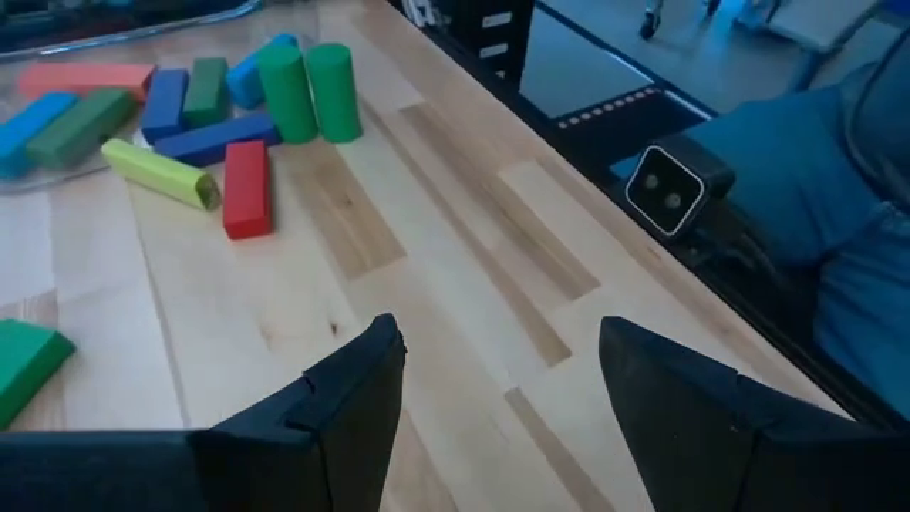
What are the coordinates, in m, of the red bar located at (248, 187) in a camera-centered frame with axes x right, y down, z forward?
-0.129, -0.045, 0.281
